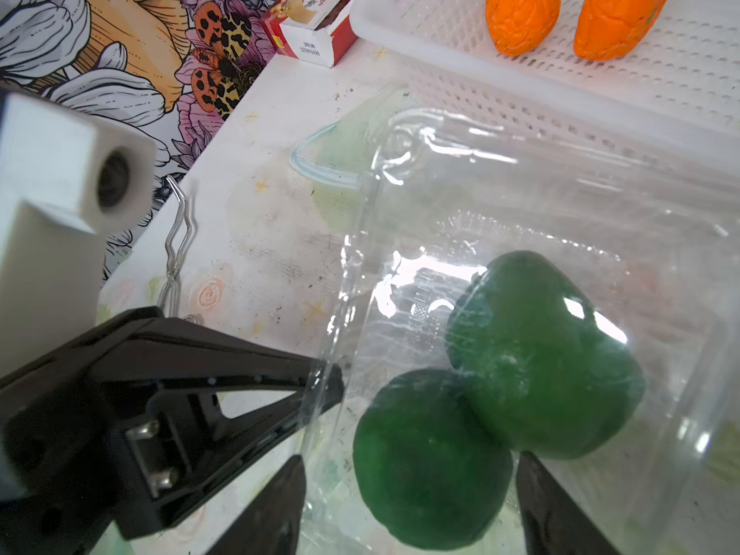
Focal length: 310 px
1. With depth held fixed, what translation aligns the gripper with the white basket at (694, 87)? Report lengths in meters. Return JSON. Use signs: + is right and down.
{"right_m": 0.220, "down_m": -0.111}
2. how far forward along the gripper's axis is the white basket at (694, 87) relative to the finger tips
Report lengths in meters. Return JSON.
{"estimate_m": 0.221}
